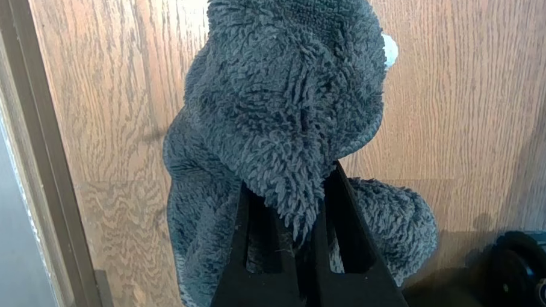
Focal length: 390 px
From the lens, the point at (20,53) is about 42.7 cm away.
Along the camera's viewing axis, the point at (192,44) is 46.2 cm out.
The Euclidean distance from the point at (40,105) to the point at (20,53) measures 6.3 cm.
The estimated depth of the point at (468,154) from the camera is 52.0 cm.
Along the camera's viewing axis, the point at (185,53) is 46.6 cm out.
